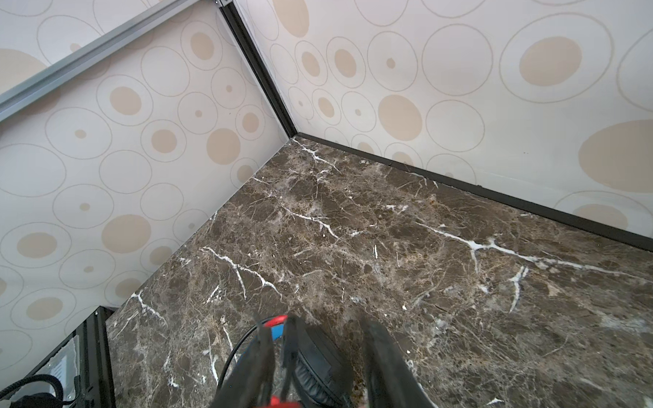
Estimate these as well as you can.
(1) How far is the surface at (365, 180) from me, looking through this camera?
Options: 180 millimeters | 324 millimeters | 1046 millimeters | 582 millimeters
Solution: 582 millimeters
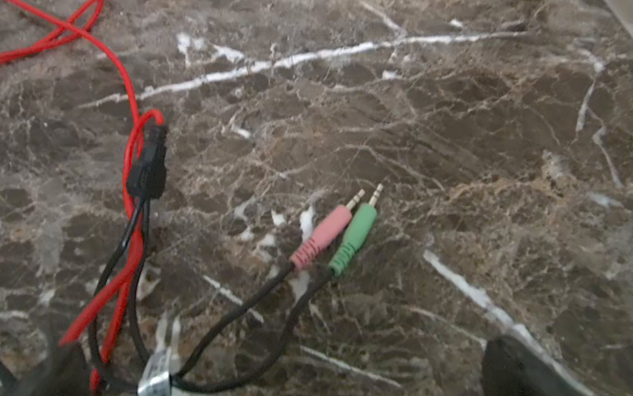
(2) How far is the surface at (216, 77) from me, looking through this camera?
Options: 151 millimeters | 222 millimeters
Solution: 222 millimeters
